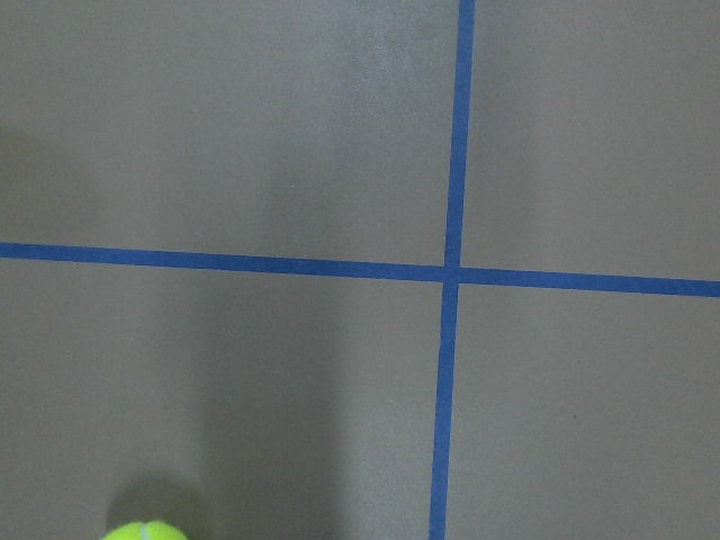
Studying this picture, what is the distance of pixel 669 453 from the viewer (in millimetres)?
322

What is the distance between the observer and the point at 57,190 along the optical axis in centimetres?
34.0

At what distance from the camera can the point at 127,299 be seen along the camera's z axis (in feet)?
1.108

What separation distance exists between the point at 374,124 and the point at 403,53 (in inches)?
1.93

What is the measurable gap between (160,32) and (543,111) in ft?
0.832

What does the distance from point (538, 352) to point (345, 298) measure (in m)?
0.126

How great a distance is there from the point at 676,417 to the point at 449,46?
0.274m

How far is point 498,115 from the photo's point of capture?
33.0cm

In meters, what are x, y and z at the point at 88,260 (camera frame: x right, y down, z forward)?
(-0.178, -0.005, 0.339)

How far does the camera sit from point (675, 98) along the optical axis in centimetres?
32.6

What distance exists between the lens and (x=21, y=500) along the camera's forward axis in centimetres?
33.7

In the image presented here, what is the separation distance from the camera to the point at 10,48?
1.123ft

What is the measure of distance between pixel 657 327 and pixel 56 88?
417mm

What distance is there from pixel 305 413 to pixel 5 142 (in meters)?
0.267

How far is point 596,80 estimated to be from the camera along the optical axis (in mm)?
328

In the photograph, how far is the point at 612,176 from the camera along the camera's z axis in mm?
326

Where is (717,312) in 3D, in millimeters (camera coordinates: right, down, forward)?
(223, 28, 323)

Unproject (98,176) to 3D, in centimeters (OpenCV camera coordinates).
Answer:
(-17.1, -6.0, 33.9)
